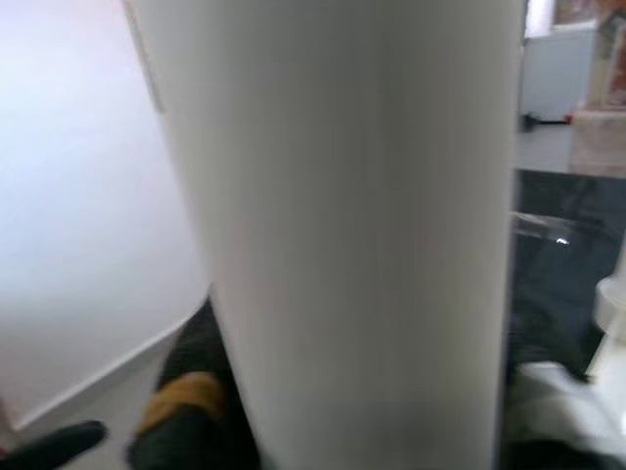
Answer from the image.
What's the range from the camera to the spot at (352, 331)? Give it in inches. 2.5
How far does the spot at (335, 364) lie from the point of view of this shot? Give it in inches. 2.6
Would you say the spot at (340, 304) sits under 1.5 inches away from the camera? Nope
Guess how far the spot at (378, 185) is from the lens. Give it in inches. 2.2
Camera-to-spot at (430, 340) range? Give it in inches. 2.5
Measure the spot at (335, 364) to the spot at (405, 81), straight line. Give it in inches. 1.8
